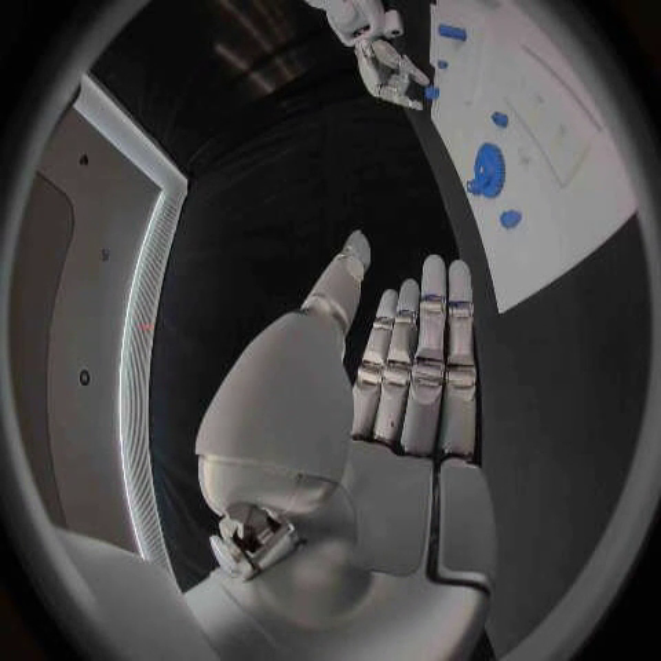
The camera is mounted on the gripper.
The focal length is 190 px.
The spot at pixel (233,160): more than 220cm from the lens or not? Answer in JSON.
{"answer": false}
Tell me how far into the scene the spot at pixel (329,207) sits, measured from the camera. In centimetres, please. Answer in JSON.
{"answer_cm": 70.9}
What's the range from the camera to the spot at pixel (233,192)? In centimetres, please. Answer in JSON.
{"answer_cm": 91.4}
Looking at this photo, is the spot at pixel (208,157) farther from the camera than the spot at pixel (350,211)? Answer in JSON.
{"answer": true}
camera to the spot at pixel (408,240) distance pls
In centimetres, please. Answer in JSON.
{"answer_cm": 59.9}
